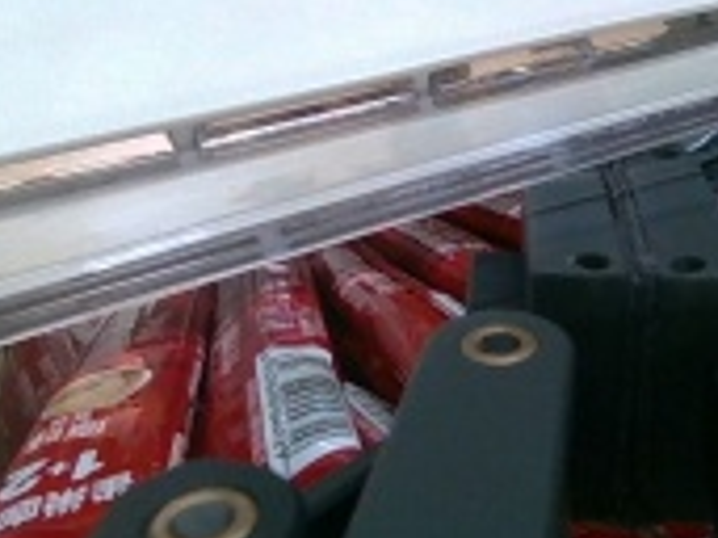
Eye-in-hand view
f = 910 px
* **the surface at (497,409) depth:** 2.7 in
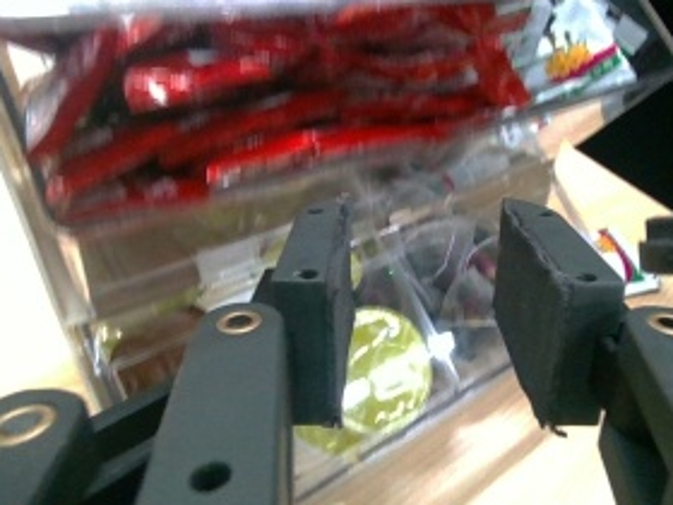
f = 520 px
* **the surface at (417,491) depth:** 10.9 in
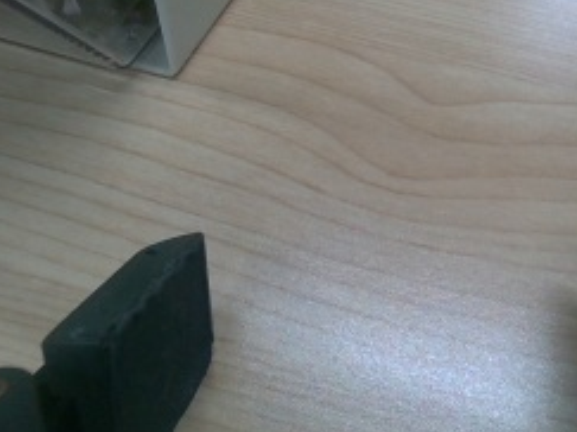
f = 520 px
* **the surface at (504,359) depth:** 3.9 in
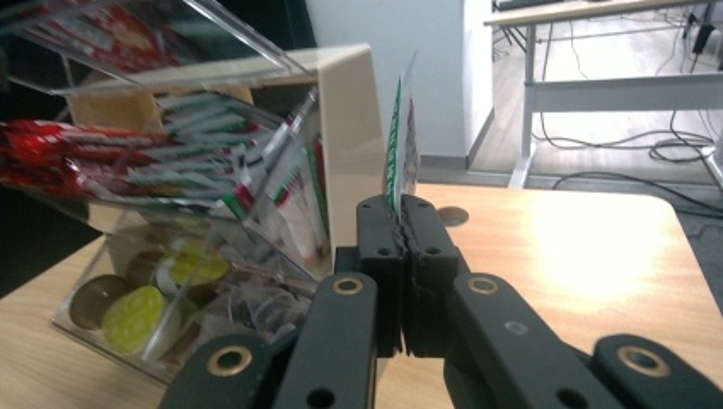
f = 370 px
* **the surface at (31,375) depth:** 15.1 in
